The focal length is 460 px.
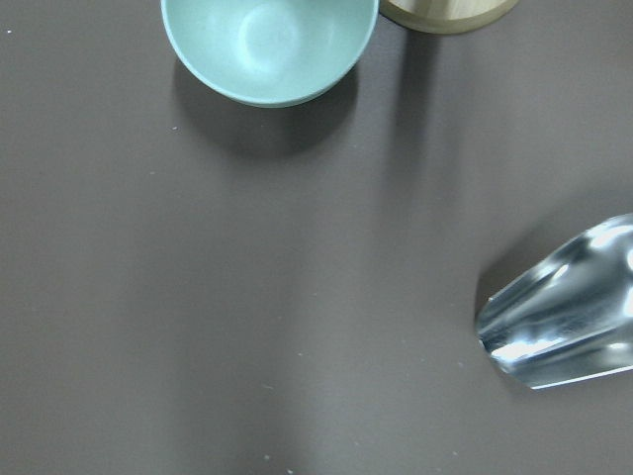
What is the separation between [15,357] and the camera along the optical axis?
332mm

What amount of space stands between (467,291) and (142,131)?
266 mm

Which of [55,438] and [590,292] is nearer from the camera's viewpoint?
[590,292]

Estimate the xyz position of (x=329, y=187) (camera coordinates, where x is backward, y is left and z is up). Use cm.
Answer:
(-33.6, -0.9, 3.6)

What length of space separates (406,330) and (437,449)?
0.089 m

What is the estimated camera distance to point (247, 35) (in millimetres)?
336

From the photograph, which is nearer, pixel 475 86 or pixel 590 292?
pixel 590 292

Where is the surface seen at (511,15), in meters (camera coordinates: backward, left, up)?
(-0.340, -0.145, 0.164)

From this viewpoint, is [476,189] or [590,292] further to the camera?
[476,189]

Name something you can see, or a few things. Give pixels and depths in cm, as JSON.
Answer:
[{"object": "green bowl", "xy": [268, 45], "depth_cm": 33.6}]

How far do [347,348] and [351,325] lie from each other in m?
0.017

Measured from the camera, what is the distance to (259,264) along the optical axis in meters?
0.335

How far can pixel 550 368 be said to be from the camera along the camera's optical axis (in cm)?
30.9

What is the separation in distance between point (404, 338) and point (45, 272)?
0.876ft

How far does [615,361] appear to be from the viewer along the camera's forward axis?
297mm

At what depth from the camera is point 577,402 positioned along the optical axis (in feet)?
1.090

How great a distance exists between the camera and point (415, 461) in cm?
33.0

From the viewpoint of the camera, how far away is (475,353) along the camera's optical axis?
333 millimetres
